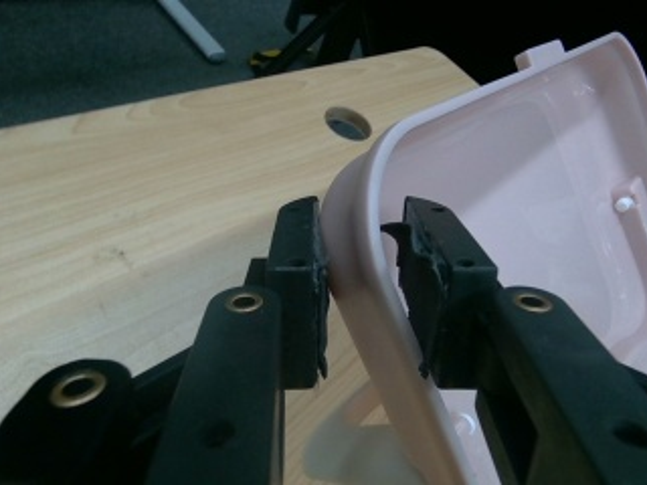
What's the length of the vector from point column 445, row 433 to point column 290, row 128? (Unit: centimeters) Around 34.1 cm
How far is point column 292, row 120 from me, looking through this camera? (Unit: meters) Around 0.409 m
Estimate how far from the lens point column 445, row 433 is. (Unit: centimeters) Around 10.0 cm
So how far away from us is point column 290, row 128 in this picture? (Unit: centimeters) Around 40.1 cm
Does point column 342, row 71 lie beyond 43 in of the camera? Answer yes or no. No
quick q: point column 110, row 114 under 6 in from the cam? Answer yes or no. No
